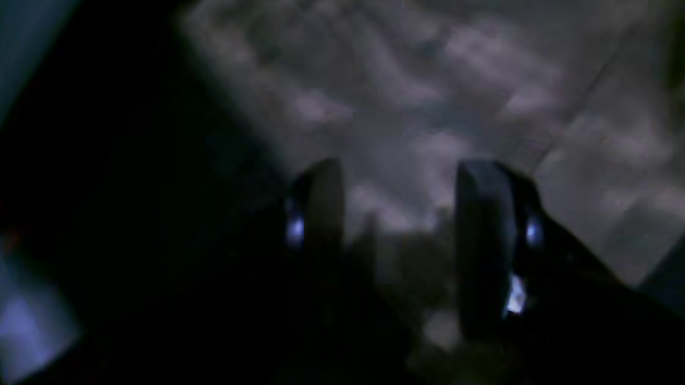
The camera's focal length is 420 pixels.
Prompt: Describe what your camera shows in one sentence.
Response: A dim, blurry view shows two black shapes, probably my gripper's fingers, in front of a mottled grey-brown surface with darker areas to the left and below.

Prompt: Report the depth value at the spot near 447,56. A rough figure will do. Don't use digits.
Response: Two hundred thirty-three millimetres

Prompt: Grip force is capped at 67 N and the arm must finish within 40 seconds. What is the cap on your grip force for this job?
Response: My grip force is capped at 67 N.

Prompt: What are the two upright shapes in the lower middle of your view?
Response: Probably my gripper's fingers

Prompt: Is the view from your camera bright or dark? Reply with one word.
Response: Dark

